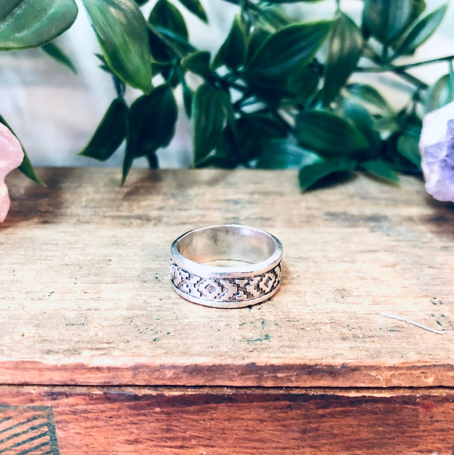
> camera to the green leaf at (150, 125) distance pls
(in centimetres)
Approximately 15.8 cm
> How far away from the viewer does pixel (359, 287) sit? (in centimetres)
Approximately 12.2 cm
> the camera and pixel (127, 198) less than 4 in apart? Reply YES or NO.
NO
